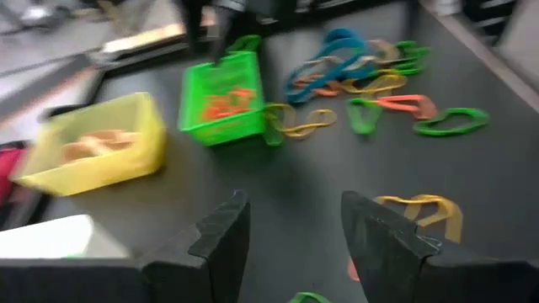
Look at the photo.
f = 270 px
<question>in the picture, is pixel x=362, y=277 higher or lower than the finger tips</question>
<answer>lower</answer>
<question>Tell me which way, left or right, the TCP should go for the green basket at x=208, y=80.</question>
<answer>left</answer>
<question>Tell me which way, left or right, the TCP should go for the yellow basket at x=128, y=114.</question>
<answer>left</answer>
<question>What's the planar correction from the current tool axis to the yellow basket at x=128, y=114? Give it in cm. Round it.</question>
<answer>25 centimetres left, 4 centimetres down</answer>
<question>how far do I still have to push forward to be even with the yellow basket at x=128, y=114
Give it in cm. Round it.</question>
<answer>36 centimetres</answer>
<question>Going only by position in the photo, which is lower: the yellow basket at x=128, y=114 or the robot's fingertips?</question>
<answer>the robot's fingertips</answer>
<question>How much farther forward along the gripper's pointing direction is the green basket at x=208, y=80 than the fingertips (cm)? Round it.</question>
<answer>39 centimetres</answer>
